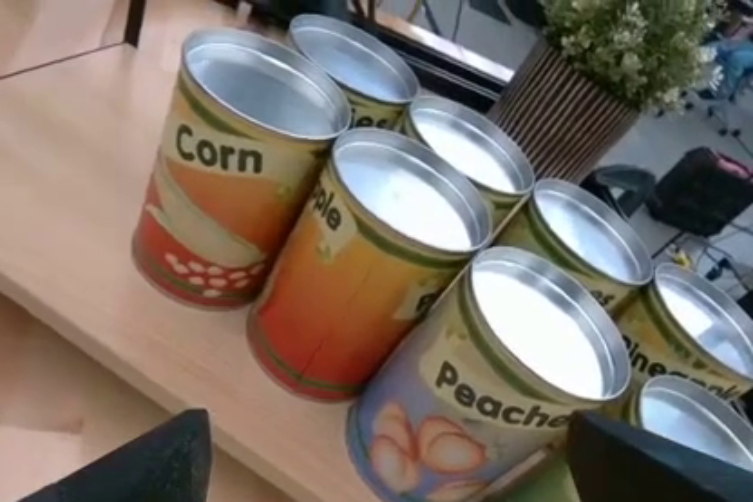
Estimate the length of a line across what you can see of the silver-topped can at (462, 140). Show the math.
Real span ~ 6.9 cm
Edges: (420, 97), (521, 202)
Apparent span = sqrt((521 - 420)**2 + (202 - 97)**2) = 146 px
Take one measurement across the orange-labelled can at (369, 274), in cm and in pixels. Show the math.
Real span ~ 11.6 cm
Edges: (308, 396), (431, 152)
Apparent span = sqrt((431 - 308)**2 + (396 - 152)**2) = 273 px
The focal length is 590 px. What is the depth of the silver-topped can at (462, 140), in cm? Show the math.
Distance from the camera = focal length * real span / apparent span = 590 * 6.9 / 146 = 27.9 cm
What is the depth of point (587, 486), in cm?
10.3
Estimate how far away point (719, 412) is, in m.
0.216
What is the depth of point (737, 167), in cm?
290.2
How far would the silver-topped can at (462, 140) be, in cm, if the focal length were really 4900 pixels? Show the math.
Distance from the camera = focal length * real span / apparent span = 4900 * 6.9 / 146 = 231.6 cm
